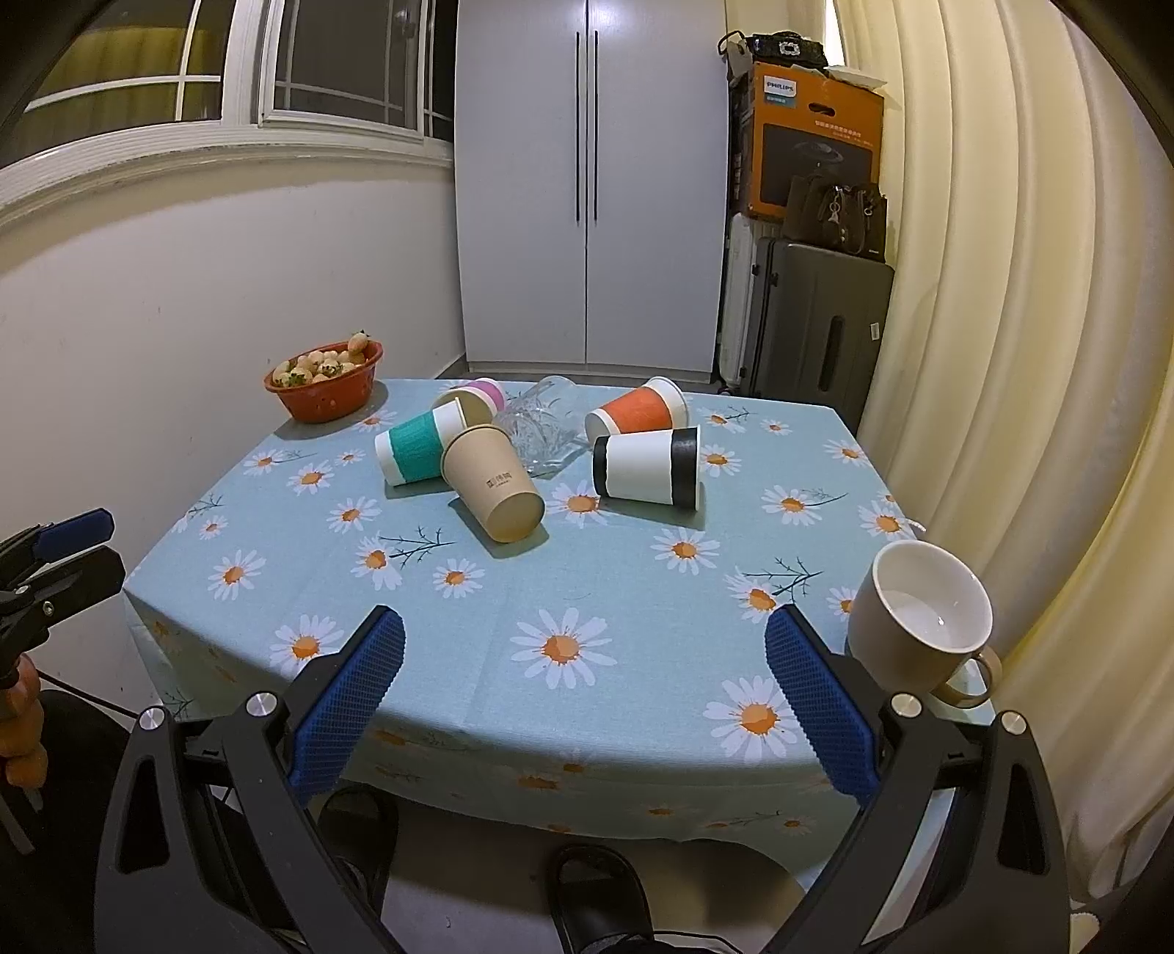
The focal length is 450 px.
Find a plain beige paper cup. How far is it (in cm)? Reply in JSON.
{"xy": [483, 468], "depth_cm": 35.1}
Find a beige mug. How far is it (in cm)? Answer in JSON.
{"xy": [923, 617], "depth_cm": 24.8}
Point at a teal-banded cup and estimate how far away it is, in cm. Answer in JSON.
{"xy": [409, 452], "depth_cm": 39.7}
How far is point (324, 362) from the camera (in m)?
0.555
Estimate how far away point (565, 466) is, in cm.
45.7
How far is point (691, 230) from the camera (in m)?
1.382
